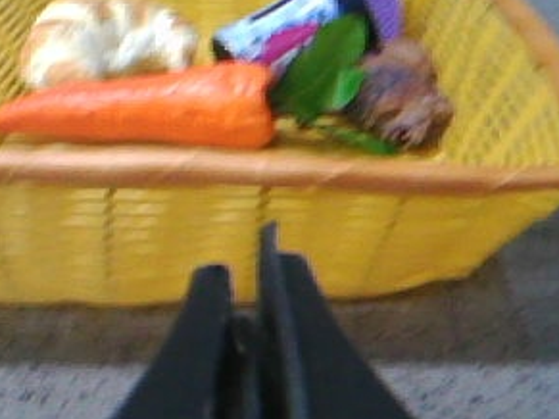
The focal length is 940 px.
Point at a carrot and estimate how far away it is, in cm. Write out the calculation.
Pixel: (212, 104)
Opposite edges: (4, 104), (267, 104)
Apparent span = 267 − 4 = 263 px
Physical span ≈ 12.8 cm
Distance from the camera = focal length × physical span / apparent span = 940 × 12.8 / 263 = 45.7 cm
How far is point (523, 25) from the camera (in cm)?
40.4
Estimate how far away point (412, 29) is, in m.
0.587
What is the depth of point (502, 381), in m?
0.288
